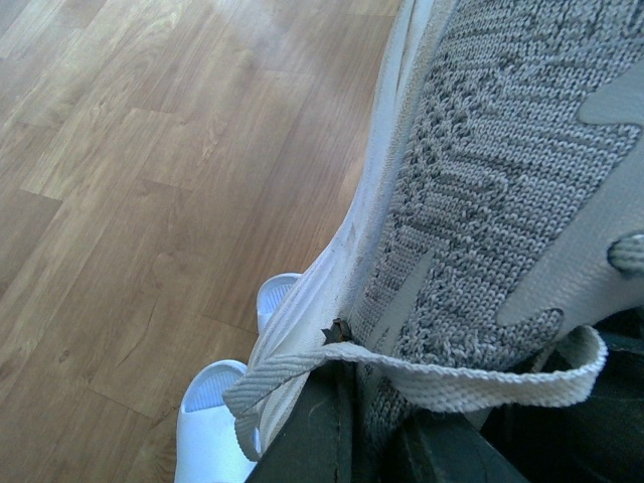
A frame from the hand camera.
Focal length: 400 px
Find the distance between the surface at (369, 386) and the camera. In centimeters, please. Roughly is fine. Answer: 7
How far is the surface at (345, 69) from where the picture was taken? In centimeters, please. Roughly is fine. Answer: 66
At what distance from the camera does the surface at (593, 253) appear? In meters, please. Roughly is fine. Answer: 0.06
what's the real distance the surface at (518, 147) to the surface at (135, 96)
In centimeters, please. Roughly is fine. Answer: 85
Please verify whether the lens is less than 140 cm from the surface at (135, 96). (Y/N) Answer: Y
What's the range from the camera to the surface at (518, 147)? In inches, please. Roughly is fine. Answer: 3
